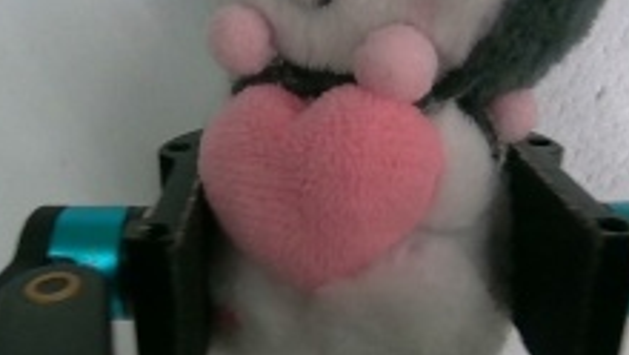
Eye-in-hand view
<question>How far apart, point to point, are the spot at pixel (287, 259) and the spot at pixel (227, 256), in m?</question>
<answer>The spot at pixel (227, 256) lies at a distance from the spot at pixel (287, 259) of about 0.010 m.</answer>
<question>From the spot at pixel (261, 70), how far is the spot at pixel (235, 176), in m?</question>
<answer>The segment joining the spot at pixel (261, 70) and the spot at pixel (235, 176) has a length of 0.016 m.</answer>
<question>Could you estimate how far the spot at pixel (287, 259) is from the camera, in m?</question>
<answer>The spot at pixel (287, 259) appears at a camera distance of 0.078 m.</answer>
